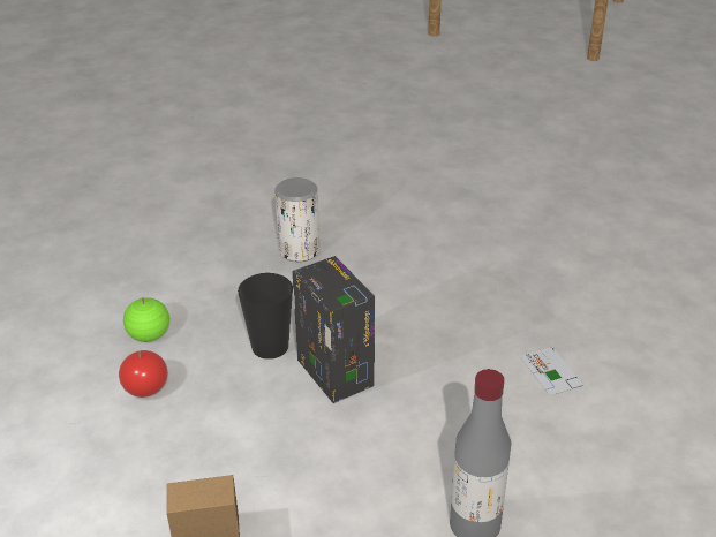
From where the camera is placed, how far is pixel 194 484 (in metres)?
1.074

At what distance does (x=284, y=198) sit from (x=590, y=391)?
1.763ft

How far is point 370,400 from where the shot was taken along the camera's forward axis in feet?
4.175

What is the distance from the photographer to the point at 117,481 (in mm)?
1169

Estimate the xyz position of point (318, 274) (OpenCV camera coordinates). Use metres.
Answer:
(-0.050, 0.008, 1.234)

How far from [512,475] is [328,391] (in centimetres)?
26.9

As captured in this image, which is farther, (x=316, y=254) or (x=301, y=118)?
(x=301, y=118)

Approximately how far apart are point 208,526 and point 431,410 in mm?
339

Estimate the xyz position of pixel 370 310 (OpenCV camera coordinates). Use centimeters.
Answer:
(1.6, 5.4, 121.0)

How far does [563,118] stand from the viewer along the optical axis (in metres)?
1.912

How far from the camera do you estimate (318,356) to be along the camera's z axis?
125.8cm

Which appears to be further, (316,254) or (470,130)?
(470,130)

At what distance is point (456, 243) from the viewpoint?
1561mm

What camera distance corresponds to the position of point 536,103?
6.447 feet

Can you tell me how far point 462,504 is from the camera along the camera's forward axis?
3.453ft

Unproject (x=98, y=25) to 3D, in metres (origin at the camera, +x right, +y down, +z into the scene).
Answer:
(-0.613, -0.575, 2.289)

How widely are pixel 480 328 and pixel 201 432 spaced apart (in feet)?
1.405

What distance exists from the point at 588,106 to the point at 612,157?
209 millimetres

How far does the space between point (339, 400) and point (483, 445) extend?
31.7 centimetres

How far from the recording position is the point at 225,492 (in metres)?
1.064
